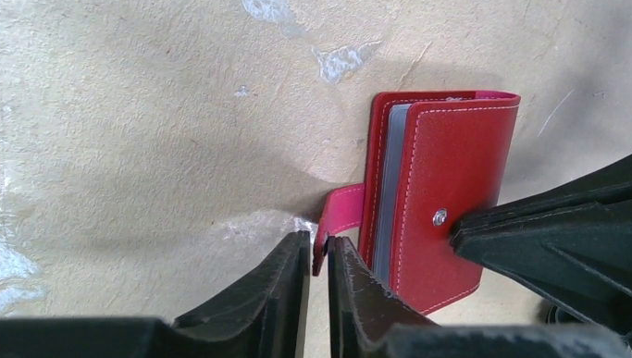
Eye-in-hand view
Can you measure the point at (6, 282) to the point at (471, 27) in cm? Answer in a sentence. The distance of the point at (6, 282) from the point at (471, 27) is about 20.6 cm.
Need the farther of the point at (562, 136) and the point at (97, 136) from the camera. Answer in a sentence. Given the point at (562, 136) and the point at (97, 136), the farther one from the lens is the point at (562, 136).
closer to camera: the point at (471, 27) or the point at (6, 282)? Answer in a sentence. From the camera's viewpoint, the closer of the point at (471, 27) and the point at (6, 282) is the point at (6, 282).
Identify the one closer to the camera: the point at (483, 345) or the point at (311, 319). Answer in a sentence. When the point at (483, 345) and the point at (311, 319) are compared by distance to the camera, the closer is the point at (483, 345).
